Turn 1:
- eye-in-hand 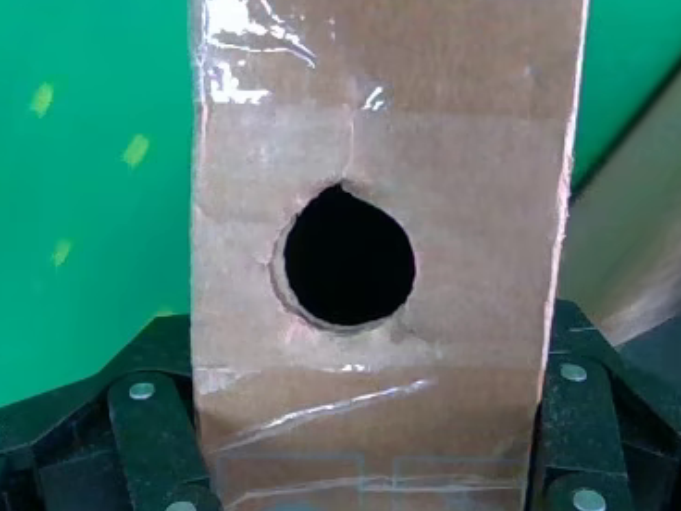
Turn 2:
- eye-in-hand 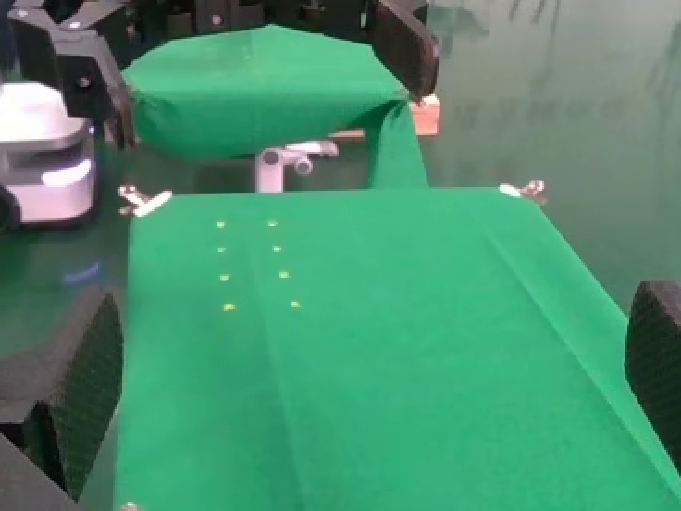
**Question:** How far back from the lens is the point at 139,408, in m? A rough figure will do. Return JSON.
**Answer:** {"value_m": 0.74}

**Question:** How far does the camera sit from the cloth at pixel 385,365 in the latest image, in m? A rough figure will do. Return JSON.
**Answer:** {"value_m": 0.81}

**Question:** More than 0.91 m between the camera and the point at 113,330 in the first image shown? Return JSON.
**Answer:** {"value": false}

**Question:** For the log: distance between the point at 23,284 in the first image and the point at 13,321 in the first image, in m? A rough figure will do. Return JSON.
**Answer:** {"value_m": 0.02}

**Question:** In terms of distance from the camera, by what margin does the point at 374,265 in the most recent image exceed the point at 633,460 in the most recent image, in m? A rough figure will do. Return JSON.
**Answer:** {"value_m": 0.26}

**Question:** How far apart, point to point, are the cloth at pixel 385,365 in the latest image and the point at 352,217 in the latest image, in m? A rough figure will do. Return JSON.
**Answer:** {"value_m": 0.30}

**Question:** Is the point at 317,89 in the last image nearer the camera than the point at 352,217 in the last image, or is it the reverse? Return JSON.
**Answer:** {"value": "point at 352,217 in the last image"}

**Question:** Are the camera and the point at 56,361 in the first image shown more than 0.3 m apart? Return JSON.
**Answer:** {"value": true}

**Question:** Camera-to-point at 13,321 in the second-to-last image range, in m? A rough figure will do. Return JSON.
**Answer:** {"value_m": 0.46}

